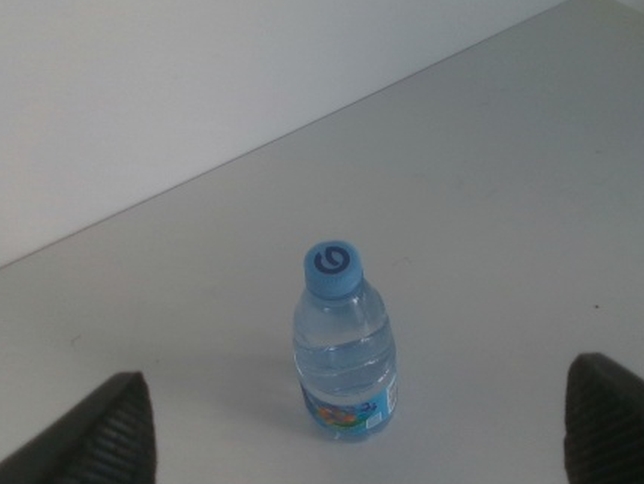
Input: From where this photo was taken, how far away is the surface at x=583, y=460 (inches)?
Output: Looks like 4.4 inches.
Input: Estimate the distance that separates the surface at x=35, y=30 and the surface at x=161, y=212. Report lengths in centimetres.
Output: Straight line: 20.3 centimetres.
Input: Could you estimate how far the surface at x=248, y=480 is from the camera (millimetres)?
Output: It's 466 millimetres away.
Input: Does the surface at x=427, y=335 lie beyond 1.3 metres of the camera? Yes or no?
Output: No.
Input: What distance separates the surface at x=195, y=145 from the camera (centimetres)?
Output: Its depth is about 66.8 centimetres.
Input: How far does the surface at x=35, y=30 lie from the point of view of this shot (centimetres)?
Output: Roughly 52.3 centimetres.
